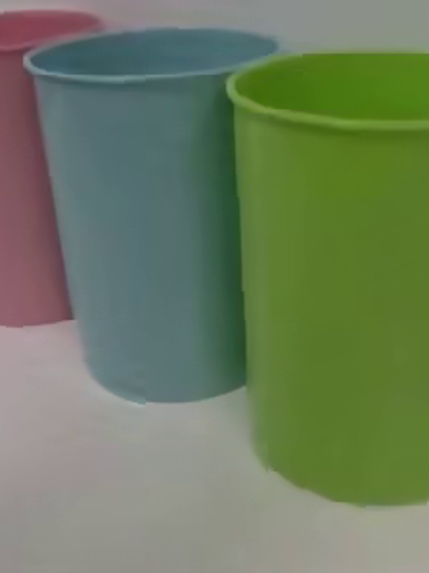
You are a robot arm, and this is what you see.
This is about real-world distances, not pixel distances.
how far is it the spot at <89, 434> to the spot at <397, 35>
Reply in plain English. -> The real-world distance between the spot at <89, 434> and the spot at <397, 35> is approximately 32.2cm.
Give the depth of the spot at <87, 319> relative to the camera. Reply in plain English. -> The spot at <87, 319> sits 52.2cm from the camera.
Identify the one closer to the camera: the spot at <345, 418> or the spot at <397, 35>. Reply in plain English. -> Looking at the spot at <345, 418> and the spot at <397, 35>, what sits nearer the lens is the spot at <345, 418>.
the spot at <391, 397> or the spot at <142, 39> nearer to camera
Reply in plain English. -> Checking the spot at <391, 397> against the spot at <142, 39>, the one with less depth is the spot at <391, 397>.
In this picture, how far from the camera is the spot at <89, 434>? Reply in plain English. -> The distance between the camera and the spot at <89, 434> comes out to 49.3cm.
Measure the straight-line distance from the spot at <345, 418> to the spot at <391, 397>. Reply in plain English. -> In the real scene, the spot at <345, 418> and the spot at <391, 397> are separated by 2.8cm, point to point.
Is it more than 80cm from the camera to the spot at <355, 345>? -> No.
